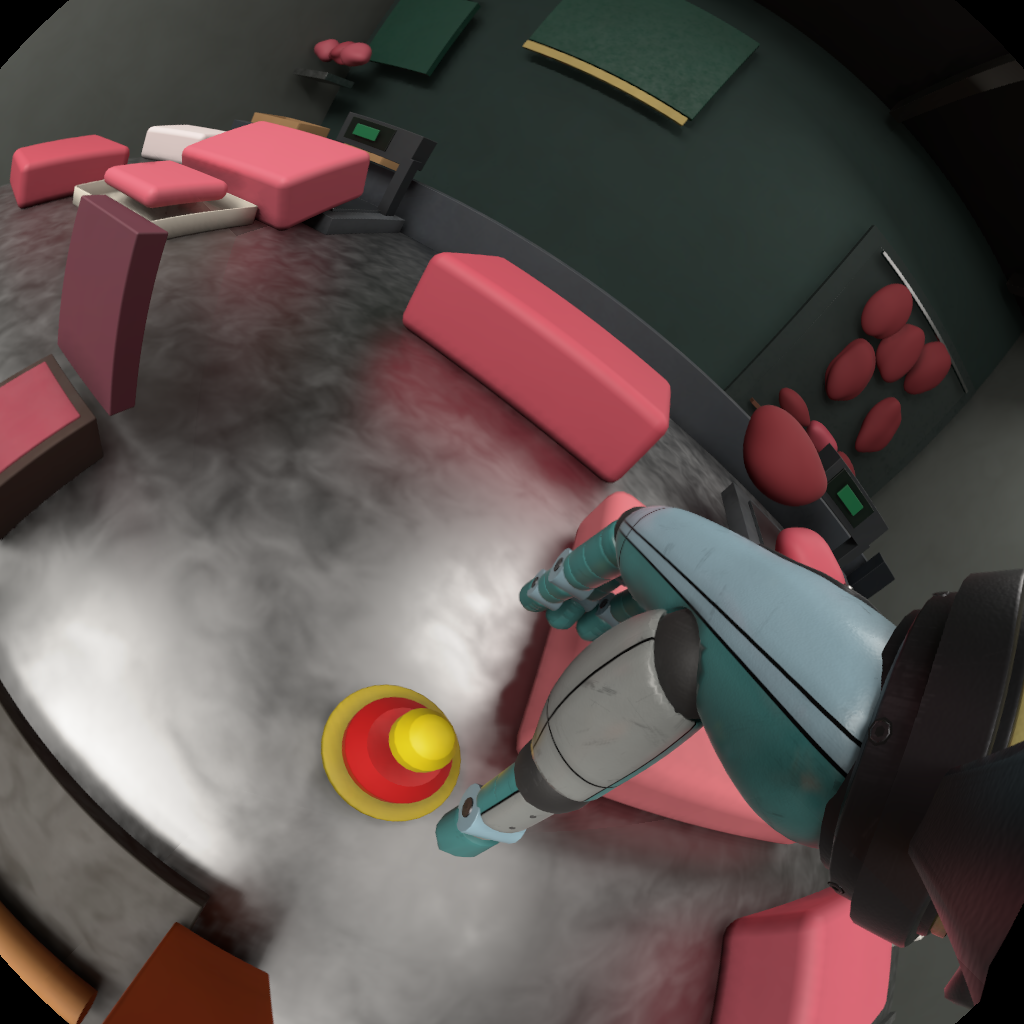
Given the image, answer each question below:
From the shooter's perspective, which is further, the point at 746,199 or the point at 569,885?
the point at 746,199

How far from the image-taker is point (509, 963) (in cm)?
17.3

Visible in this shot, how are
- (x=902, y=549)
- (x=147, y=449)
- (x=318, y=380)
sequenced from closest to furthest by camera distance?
(x=147, y=449)
(x=318, y=380)
(x=902, y=549)

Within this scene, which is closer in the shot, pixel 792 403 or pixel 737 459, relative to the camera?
pixel 737 459

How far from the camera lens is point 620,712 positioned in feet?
0.26

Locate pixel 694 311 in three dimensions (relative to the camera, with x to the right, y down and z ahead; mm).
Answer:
(1313, -1442, 2492)

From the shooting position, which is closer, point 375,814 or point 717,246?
point 375,814

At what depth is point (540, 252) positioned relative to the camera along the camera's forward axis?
1027 mm

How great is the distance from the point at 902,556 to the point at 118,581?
3.81 metres

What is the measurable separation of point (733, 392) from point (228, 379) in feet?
10.05

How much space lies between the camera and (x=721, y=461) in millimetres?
1220

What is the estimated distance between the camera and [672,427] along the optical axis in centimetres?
114.9

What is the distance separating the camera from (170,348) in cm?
35.2

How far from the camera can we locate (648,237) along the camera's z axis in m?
2.29

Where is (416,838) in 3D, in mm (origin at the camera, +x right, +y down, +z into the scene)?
(-69, 235, 223)

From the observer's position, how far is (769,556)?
80 mm

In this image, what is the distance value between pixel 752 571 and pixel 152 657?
1.119ft

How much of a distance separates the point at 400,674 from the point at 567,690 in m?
0.25

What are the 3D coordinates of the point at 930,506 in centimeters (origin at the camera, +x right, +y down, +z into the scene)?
(327.9, -4.3, 199.1)

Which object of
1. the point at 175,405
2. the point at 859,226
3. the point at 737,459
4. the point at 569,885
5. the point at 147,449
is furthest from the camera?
the point at 859,226

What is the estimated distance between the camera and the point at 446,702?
1.017ft

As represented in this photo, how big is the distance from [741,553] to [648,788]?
283mm

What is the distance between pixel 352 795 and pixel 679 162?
3.31m
